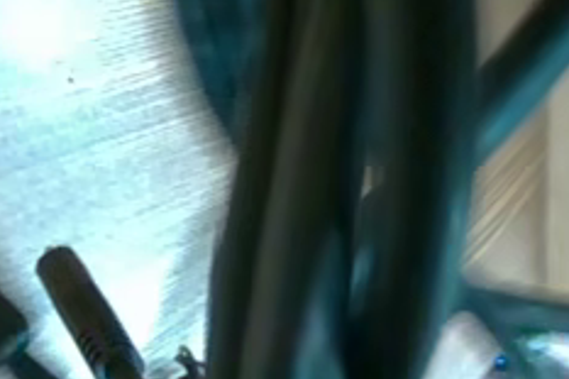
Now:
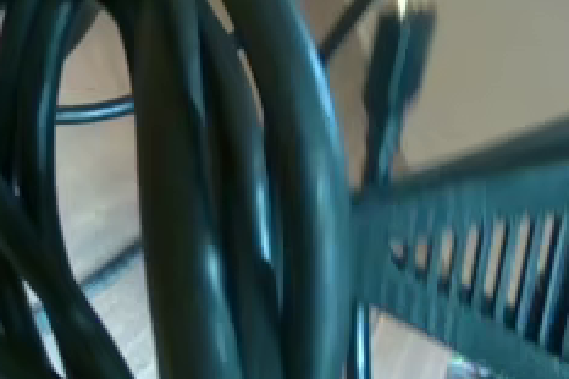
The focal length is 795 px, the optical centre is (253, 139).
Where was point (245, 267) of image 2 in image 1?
moved
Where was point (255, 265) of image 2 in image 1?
moved
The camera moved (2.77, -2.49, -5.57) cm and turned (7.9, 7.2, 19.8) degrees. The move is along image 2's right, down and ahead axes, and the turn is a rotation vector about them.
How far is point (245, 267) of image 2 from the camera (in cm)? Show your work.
Same point in image 1: it moved, so can't triangulate
Depth by eye ≈ 8.3 cm
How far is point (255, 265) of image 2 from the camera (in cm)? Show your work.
Same point in image 1: it moved, so can't triangulate
Depth by eye ≈ 8.3 cm
